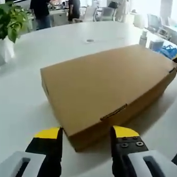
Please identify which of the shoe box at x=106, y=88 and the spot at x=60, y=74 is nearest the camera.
The shoe box at x=106, y=88 is the nearer one.
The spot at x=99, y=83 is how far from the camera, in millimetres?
About 161 millimetres.
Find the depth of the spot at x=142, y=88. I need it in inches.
Depth: 6.0 inches.
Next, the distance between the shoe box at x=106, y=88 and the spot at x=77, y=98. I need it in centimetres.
Approximately 4.4 centimetres.
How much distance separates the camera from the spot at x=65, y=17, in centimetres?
I'd estimate 251.7 centimetres.
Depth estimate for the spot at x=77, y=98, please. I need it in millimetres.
Looks like 141 millimetres.
